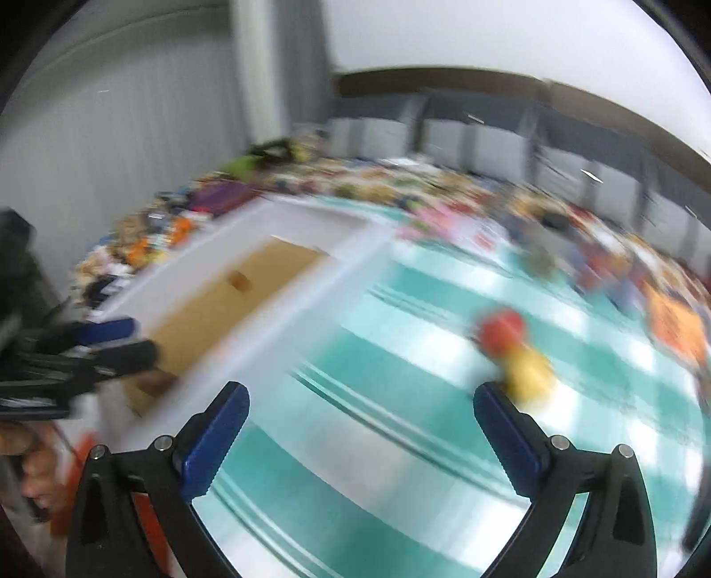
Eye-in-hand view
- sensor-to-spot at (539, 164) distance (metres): 0.908
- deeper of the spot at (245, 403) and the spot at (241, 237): spot at (241, 237)
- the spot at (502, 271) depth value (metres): 0.447
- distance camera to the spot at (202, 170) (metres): 2.421
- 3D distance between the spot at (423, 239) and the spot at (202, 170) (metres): 2.988
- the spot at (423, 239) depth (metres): 0.542
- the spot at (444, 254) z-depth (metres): 0.496
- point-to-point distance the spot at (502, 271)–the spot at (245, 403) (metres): 0.471
